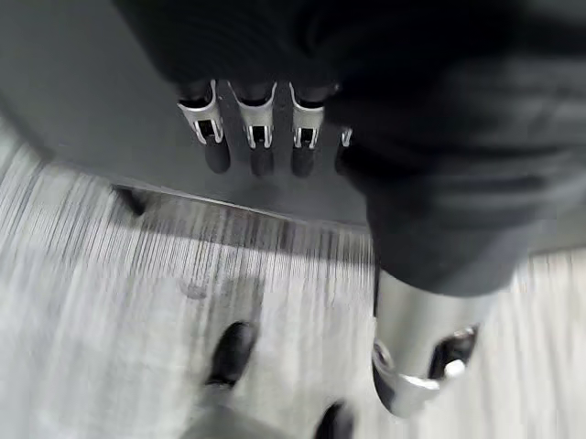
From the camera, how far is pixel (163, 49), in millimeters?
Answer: 67
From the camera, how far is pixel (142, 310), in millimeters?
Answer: 581
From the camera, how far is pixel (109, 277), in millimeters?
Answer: 583
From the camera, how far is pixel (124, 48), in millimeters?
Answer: 214
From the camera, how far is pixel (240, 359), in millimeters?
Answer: 583
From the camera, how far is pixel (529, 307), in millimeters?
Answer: 798
